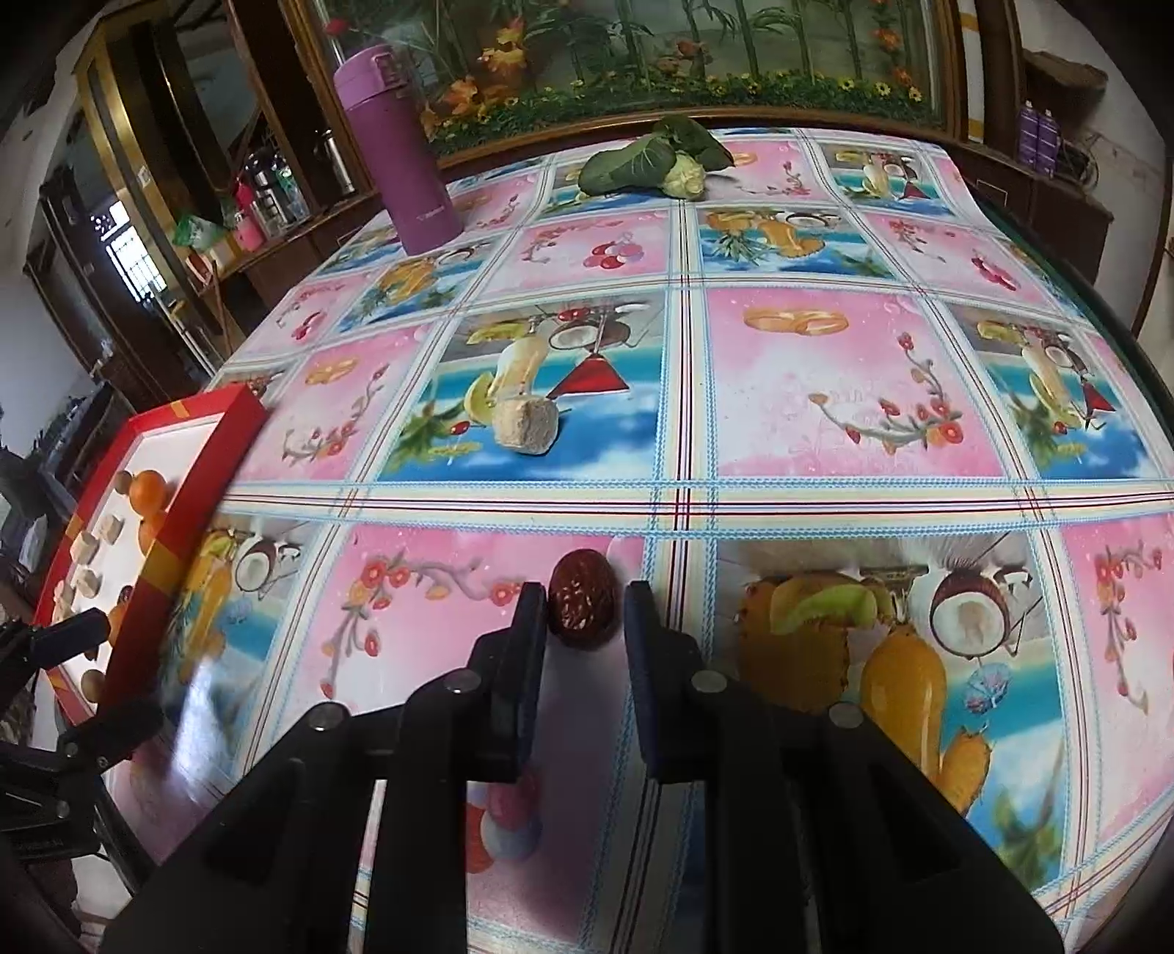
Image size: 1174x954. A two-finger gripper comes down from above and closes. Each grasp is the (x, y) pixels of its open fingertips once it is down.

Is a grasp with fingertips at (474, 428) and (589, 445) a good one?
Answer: Yes

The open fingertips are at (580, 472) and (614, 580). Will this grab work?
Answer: No

